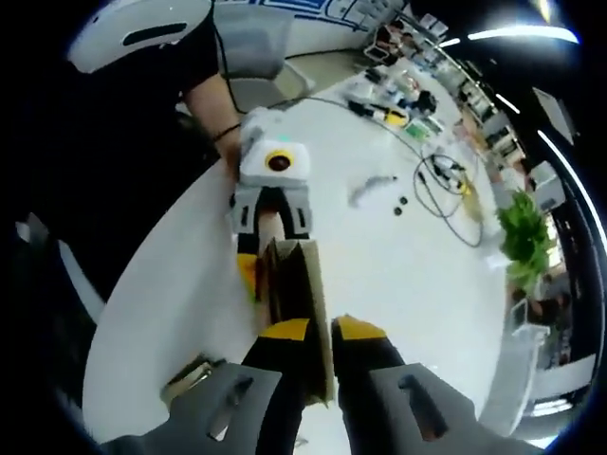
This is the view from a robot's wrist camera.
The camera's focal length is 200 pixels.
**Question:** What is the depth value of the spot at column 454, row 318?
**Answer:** 16.0 inches

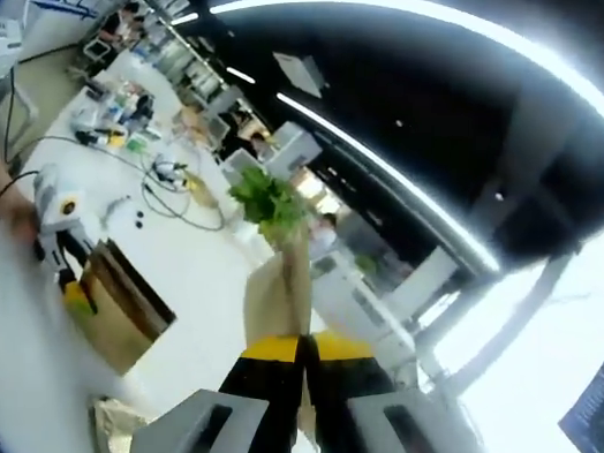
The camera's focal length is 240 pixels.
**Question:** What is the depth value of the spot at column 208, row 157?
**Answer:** 63.4 inches

